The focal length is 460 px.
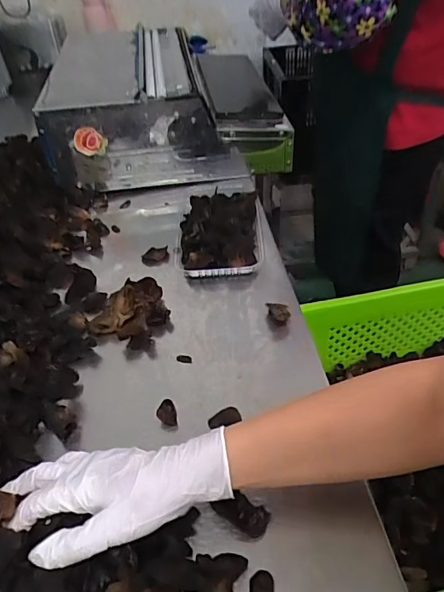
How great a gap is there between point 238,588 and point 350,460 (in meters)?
0.136

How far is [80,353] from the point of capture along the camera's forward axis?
1.819 ft

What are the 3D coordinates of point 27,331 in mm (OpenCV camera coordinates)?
(-232, 43, 549)

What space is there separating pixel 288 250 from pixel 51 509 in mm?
1699

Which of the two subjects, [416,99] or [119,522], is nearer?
[119,522]

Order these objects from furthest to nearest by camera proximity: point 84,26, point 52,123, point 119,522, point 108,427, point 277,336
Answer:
point 84,26, point 52,123, point 277,336, point 108,427, point 119,522

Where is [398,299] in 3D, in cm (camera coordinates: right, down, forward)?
(27.8, 0.6, 72.5)

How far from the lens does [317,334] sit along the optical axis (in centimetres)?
74.3

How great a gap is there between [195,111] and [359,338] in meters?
0.484

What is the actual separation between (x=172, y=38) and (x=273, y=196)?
611 mm

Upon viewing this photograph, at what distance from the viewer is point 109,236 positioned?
30.09 inches

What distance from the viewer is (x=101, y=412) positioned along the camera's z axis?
50.8cm

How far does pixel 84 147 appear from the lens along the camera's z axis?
0.791 meters

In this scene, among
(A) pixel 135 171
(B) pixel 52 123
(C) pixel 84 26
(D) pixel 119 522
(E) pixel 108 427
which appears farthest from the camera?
(C) pixel 84 26

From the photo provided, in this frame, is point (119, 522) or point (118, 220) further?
point (118, 220)

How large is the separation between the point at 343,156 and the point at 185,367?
63.7 centimetres

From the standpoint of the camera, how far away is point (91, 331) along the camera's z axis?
1.888 feet

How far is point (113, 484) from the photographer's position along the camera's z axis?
0.350 m

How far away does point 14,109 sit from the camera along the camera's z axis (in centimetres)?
136.4

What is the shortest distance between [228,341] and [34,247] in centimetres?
33.1

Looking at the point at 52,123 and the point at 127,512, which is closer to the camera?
the point at 127,512

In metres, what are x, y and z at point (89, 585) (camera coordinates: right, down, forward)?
(-0.102, 0.222, 0.352)

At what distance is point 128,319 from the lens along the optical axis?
0.581 meters
